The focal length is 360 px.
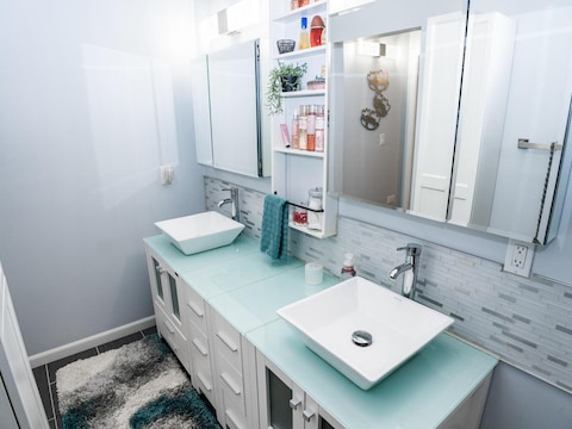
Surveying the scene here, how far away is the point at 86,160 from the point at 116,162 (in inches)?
6.8

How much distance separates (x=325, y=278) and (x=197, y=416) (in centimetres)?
101

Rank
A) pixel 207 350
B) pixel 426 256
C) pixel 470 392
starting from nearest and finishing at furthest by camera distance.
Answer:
pixel 470 392
pixel 426 256
pixel 207 350

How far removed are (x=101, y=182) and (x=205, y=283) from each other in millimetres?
1127

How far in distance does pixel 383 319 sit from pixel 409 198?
0.48 m

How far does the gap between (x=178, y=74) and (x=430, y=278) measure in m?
2.09

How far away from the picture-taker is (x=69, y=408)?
77.8 inches

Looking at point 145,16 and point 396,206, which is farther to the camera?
point 145,16

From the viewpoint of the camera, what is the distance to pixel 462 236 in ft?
4.05

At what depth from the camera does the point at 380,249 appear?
5.02 ft

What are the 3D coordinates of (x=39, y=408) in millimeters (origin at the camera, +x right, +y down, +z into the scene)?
(-998, 786, 1452)

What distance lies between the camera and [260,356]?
1.30 m

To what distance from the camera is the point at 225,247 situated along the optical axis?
2250 millimetres

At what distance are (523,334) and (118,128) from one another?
2.39 m

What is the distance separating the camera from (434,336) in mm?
1146

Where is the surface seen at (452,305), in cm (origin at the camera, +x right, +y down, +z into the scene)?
(61, 33, 131)

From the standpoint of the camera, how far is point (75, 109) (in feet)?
7.11

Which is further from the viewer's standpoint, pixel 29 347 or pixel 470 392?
pixel 29 347

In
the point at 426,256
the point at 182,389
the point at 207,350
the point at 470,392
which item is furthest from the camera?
the point at 182,389

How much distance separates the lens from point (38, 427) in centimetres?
117

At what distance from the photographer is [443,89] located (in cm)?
117

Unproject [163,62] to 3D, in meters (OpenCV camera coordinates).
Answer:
(-0.82, -1.02, 2.40)

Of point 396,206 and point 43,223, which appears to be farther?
point 43,223
